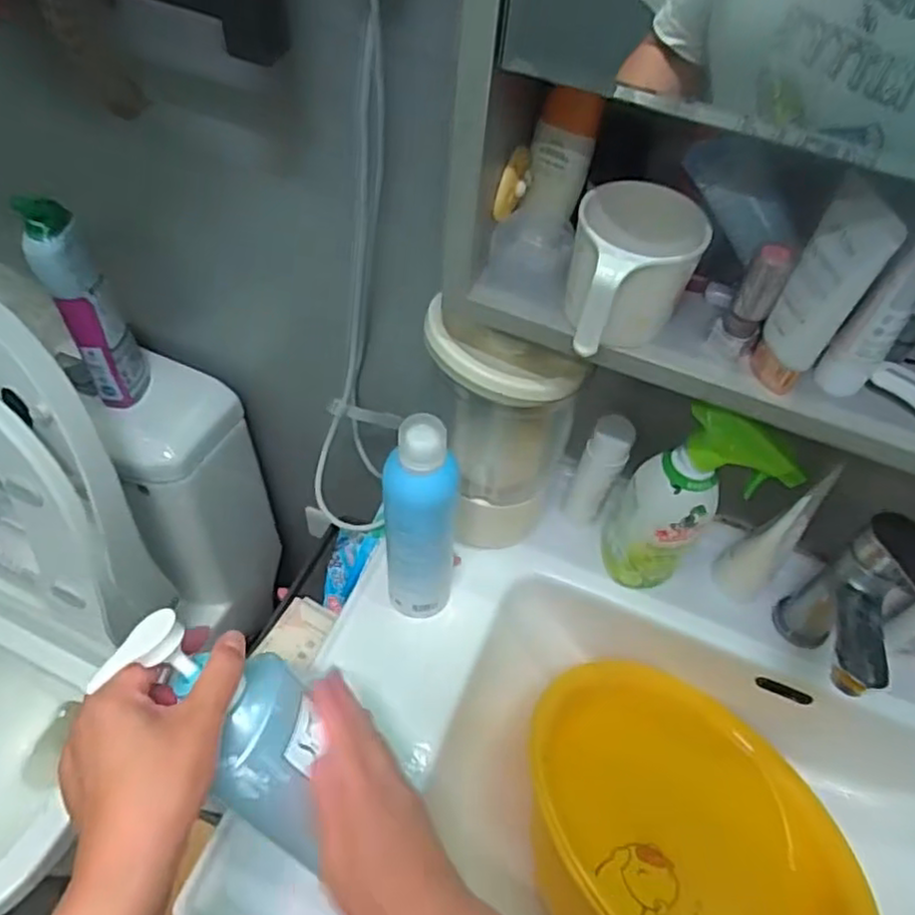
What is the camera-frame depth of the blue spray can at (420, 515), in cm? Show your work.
Edge pixels: (420, 413), (420, 618)
True size across the line of sight: about 16.6 cm
Apparent size = 618 - 413 = 205 px
Focal length: about 700 px
Distance from the camera = focal length * true size / apparent size = 700 * 16.6 / 205 = 56.7 cm
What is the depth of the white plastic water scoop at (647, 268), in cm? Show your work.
Edge pixels: (637, 181), (637, 348)
True size across the line of sight: about 10.1 cm
Apparent size = 348 - 181 = 167 px
Distance from the camera = focal length * true size / apparent size = 700 * 10.1 / 167 = 42.3 cm
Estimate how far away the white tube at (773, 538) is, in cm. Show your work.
Edge pixels: (843, 468), (720, 591)
True size across the line of sight: about 15.8 cm
Apparent size = sqrt((843 - 720)^2 + (591 - 468)^2) = 174 px
Distance from the camera = focal length * true size / apparent size = 700 * 15.8 / 174 = 63.6 cm
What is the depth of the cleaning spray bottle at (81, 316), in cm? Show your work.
Edge pixels: (27, 196), (134, 403)
True size across the line of sight: about 25.5 cm
Apparent size = sqrt((134 - 27)^2 + (403 - 196)^2) = 233 px
Distance from the camera = focal length * true size / apparent size = 700 * 25.5 / 233 = 76.6 cm
